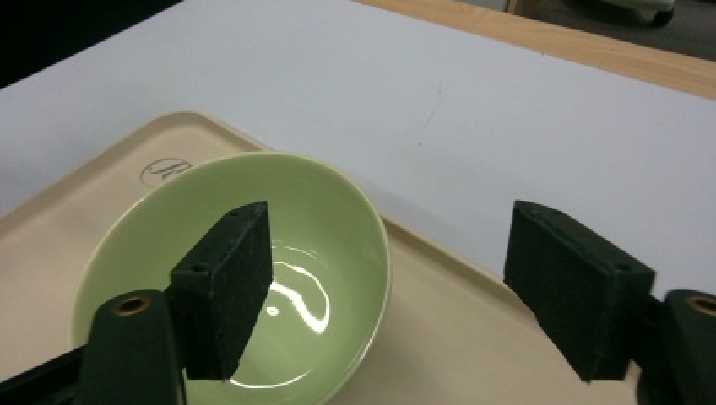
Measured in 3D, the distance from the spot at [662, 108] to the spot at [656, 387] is 28.6 cm.
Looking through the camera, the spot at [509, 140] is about 25.9 cm away.
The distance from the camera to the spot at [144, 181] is 26.0 cm.
